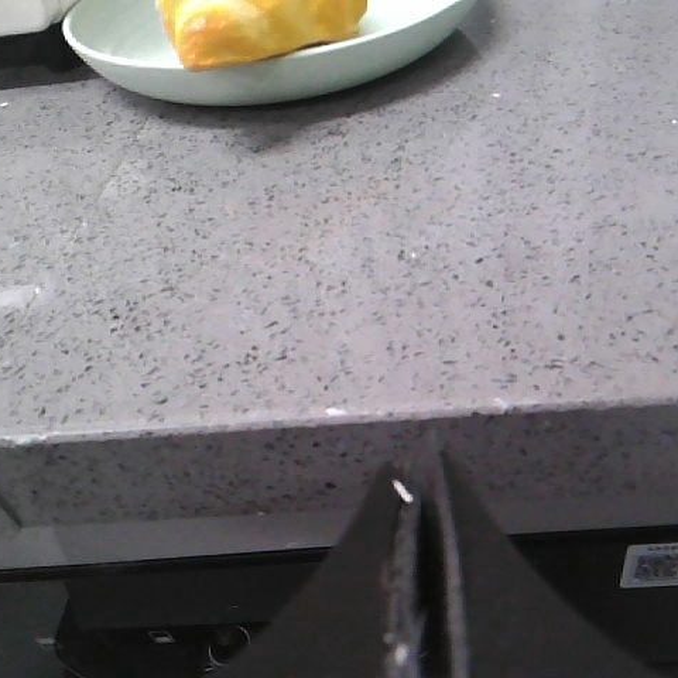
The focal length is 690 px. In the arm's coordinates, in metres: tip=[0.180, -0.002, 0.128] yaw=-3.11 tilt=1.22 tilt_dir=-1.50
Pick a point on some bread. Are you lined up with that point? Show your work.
Bread: pixel (213, 34)
Where the gripper would land if lowered straight down: (438, 582)
Gap right in the image: about -0.062 m
Gap up in the image: about 0.169 m
Image right, in the arm's axes = (cos(yaw), sin(yaw)) = (cos(-3.11), sin(-3.11)) = (-1.000, -0.032)
Image up, in the arm's axes = (-sin(yaw), cos(yaw)) = (0.032, -1.000)
Move = gap right * image right + gap up * image up = -0.062 * (-1.000, -0.032) + 0.169 * (0.032, -1.000) = (0.067, -0.167) m
New position = tip + move = (0.180, -0.002) + (0.067, -0.167) = (0.247, -0.169) m
Distance to move = sqrt(0.067^2 + (-0.167)^2) = 0.180 m
Lined up (within 0.02 m)? 0.180 >= 0.02, so no
